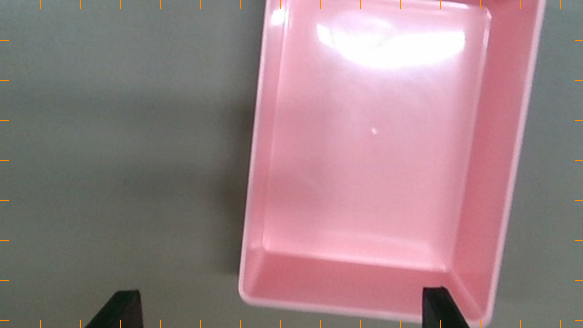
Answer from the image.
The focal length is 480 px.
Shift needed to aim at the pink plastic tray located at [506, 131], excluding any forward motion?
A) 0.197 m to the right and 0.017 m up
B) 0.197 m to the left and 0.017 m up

A) 0.197 m to the right and 0.017 m up

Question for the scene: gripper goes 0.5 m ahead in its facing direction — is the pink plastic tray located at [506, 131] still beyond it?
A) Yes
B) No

B) No

